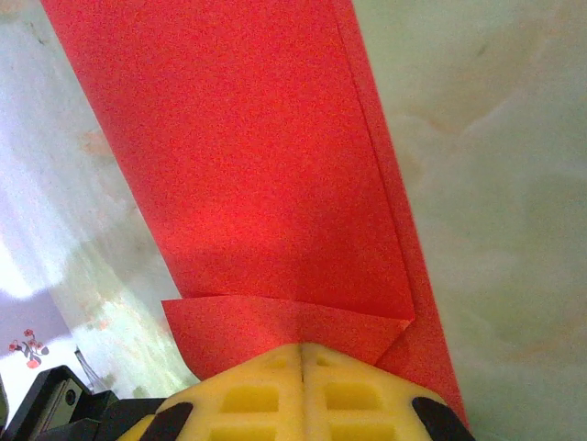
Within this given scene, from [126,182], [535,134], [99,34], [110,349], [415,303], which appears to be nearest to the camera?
[535,134]

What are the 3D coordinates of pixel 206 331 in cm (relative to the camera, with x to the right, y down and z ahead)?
(-3.2, 3.9, 12.8)

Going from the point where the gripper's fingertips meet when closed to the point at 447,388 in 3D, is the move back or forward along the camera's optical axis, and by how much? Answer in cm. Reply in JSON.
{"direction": "back", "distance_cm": 2.7}

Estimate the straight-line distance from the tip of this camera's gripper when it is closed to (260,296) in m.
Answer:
0.02

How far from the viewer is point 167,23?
0.08 metres

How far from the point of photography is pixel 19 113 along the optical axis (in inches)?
8.51

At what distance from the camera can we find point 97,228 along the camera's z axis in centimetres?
19.3

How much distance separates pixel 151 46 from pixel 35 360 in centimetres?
72.9

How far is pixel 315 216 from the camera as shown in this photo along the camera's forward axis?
7.2 centimetres

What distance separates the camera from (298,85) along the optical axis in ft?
0.20

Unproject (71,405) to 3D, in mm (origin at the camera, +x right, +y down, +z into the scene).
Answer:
(-90, 74, 141)

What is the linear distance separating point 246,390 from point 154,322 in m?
0.14

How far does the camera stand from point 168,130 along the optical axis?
0.10m

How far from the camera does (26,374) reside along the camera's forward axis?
0.60m

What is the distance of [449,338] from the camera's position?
0.202ft

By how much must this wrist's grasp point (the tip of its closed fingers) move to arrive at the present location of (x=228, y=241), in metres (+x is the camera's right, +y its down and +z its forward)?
(-0.021, -0.031, 0.007)

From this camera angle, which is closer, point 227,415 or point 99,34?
point 227,415

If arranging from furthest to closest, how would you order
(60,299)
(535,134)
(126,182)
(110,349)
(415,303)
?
(60,299) > (110,349) > (126,182) > (415,303) > (535,134)

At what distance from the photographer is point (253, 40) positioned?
0.214ft

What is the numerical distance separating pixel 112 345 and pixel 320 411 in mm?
320

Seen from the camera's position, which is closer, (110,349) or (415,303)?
(415,303)

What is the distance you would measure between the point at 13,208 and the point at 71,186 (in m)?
0.32

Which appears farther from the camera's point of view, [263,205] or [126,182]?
[126,182]

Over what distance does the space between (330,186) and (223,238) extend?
0.05m

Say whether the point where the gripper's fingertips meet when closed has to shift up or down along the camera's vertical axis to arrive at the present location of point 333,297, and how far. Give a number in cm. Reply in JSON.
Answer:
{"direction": "up", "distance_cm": 2.0}

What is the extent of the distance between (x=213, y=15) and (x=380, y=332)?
2.79 inches

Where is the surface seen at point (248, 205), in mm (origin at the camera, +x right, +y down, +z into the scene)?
(-12, -4, 87)
